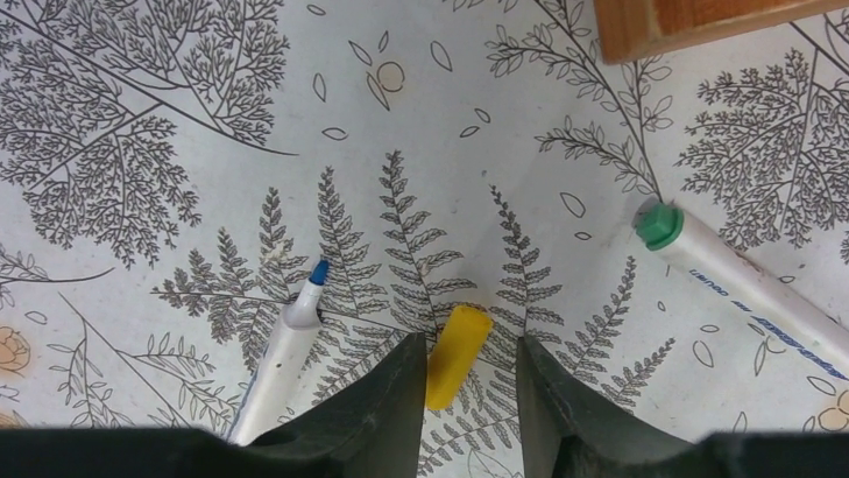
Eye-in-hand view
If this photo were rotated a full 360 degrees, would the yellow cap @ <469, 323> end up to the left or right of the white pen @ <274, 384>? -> Right.
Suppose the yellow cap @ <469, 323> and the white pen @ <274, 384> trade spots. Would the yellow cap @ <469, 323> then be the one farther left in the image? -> Yes.
